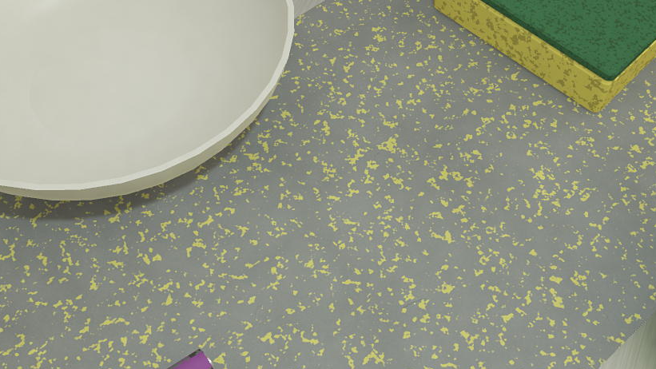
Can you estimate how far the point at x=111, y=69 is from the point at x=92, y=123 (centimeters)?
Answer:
About 3.8 cm.
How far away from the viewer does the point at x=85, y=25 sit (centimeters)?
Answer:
About 46.7 cm.
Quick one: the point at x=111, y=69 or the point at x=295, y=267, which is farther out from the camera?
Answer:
The point at x=111, y=69.
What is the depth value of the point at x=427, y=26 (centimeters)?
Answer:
About 47.9 cm.
